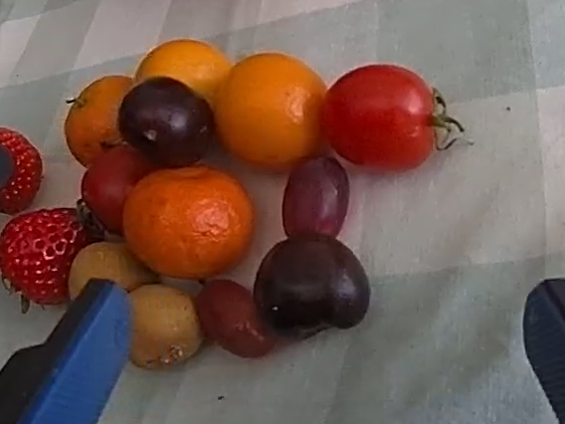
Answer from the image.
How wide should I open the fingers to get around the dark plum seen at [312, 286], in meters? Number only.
0.029
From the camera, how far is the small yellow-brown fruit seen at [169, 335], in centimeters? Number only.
16.2
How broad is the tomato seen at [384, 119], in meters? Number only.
0.032
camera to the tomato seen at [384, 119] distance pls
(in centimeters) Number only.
16.5
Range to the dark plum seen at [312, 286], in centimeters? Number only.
14.9
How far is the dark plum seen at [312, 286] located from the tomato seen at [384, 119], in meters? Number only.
0.049
